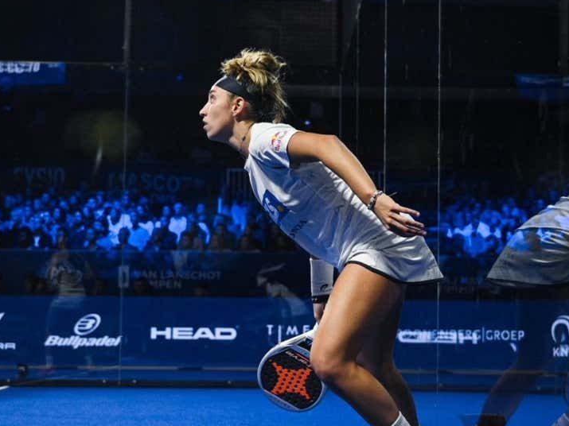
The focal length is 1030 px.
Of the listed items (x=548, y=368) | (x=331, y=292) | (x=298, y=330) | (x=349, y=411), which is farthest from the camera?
(x=298, y=330)

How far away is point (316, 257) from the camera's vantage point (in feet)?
10.5

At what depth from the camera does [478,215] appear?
10.8 feet

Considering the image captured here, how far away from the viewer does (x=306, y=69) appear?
767cm

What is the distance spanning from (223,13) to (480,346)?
4.75 m

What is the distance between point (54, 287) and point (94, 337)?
0.48 m

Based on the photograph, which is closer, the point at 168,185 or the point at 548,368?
the point at 548,368

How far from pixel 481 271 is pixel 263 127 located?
86cm

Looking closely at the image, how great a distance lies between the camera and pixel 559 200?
228 cm

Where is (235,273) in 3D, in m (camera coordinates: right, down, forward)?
(-0.36, 0.45, 7.65)

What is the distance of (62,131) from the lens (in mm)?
8006

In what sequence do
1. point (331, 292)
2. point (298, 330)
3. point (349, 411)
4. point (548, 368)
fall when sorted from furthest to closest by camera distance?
1. point (298, 330)
2. point (349, 411)
3. point (331, 292)
4. point (548, 368)

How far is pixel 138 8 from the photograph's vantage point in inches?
301

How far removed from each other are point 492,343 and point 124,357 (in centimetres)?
477

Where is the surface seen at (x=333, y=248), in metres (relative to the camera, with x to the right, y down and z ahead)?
(0.14, 0.10, 2.90)

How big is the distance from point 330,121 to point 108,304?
2.15 meters

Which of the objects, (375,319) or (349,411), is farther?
(349,411)

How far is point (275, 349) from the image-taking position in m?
3.12

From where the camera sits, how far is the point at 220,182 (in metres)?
7.90

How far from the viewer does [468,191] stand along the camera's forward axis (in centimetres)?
346

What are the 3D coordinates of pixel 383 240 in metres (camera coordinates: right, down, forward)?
(0.26, 0.07, 2.75)

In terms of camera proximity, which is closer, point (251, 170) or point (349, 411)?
point (251, 170)

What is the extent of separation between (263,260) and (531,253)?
5.19 metres
